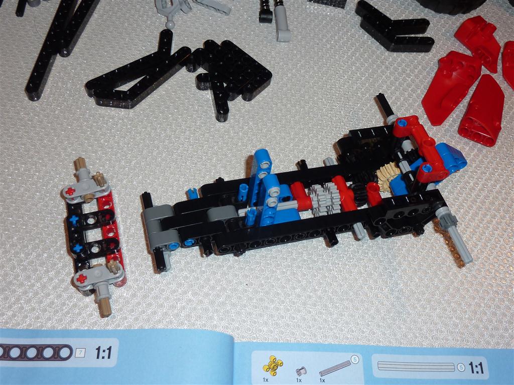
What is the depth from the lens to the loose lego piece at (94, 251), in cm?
31.1
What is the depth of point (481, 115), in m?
0.38
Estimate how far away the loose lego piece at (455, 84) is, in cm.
39.0
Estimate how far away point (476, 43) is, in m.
0.40
